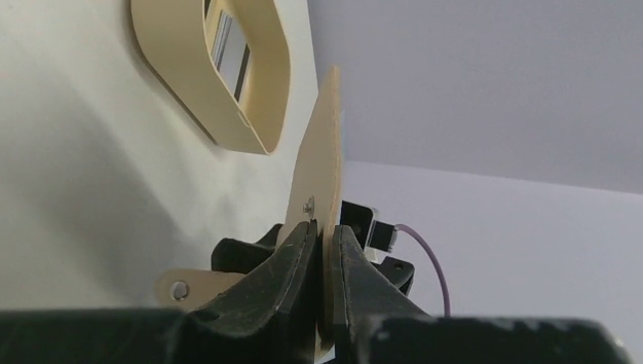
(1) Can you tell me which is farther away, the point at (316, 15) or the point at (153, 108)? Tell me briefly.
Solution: The point at (316, 15).
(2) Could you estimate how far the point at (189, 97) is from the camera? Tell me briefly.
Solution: About 275 millimeters.
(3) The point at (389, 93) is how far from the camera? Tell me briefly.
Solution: That's 788 millimeters.
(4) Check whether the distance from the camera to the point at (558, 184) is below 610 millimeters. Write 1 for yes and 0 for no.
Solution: 0
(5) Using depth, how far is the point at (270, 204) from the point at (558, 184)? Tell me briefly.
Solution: About 696 millimeters apart.
